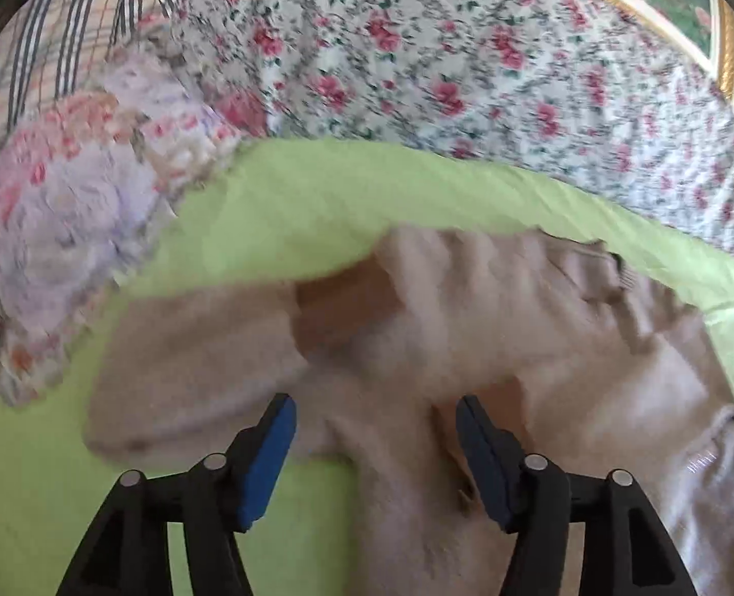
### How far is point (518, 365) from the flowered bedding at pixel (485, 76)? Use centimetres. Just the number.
32.7

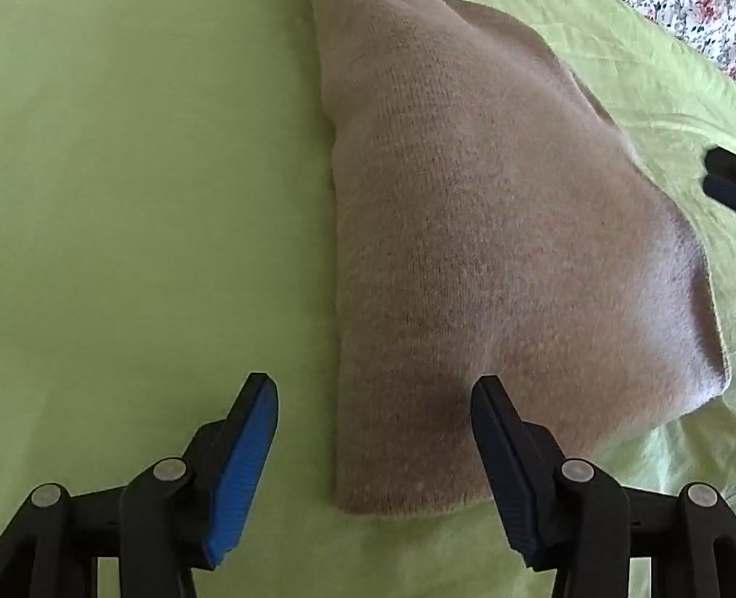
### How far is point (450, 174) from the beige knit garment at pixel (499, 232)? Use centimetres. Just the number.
2.4

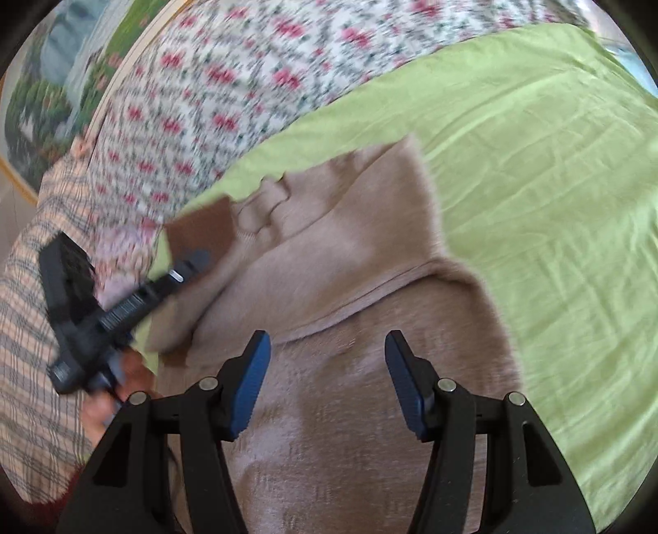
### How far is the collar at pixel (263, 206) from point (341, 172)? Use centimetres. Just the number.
12.5

